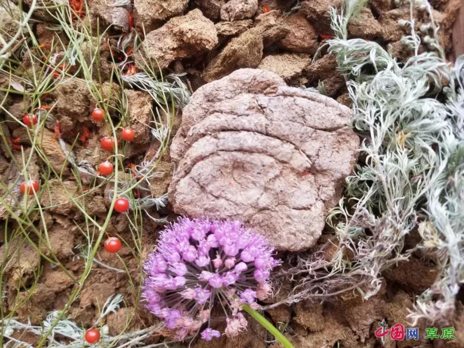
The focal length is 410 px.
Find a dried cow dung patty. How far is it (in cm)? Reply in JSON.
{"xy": [263, 157], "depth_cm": 17.5}
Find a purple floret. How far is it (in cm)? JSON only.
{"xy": [206, 275], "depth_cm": 15.4}
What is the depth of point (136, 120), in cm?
19.0
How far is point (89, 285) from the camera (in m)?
0.180
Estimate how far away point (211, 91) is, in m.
0.186
